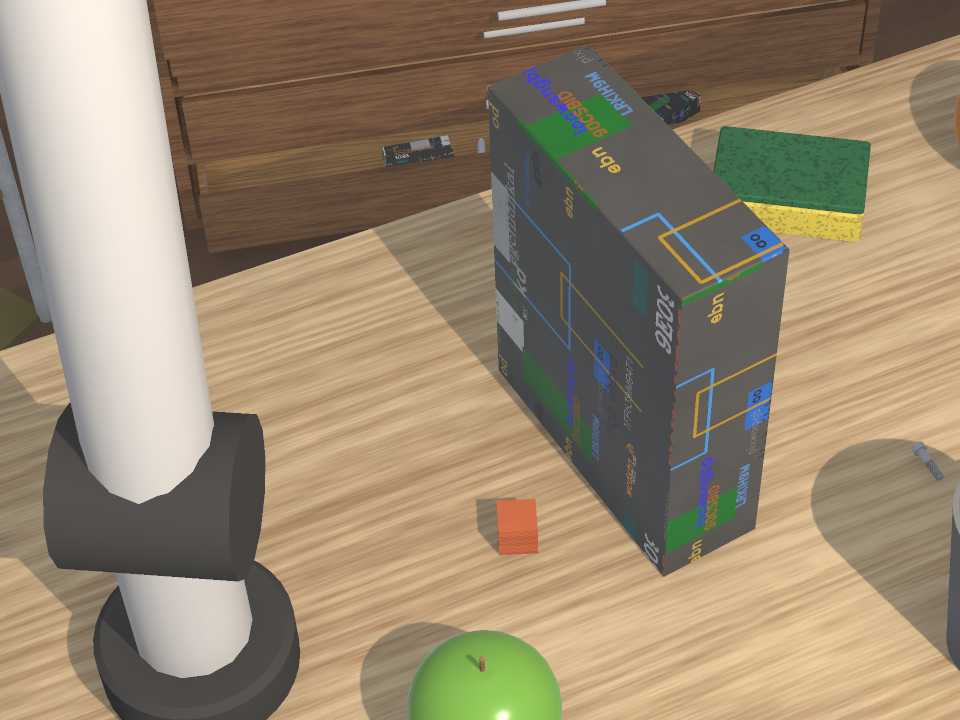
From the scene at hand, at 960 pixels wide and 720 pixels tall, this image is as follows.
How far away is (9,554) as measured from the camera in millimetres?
1092

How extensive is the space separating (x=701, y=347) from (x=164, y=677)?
315 millimetres

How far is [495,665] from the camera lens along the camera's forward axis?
95.5 centimetres

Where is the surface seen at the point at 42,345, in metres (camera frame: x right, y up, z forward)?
(-0.261, 0.009, 1.191)

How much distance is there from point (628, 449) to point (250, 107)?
146.5cm

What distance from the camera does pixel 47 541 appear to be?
903 millimetres

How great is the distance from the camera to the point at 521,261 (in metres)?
1.059

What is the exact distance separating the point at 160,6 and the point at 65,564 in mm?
1197

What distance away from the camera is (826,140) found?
48.81 inches

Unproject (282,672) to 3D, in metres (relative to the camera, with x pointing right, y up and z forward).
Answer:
(-0.099, -0.157, 1.006)

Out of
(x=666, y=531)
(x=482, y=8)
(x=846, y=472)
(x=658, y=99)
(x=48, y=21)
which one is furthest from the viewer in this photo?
(x=658, y=99)

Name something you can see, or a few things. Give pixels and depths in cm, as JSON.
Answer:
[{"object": "cube", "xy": [517, 527], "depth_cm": 106.7}, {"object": "sponge", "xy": [797, 180], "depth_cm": 121.8}]

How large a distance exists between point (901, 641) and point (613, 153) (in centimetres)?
30.0

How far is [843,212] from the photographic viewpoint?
3.955ft

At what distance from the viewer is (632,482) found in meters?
1.050

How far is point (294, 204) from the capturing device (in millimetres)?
2473

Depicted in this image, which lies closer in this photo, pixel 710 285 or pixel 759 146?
pixel 710 285

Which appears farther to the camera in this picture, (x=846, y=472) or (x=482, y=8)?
(x=482, y=8)
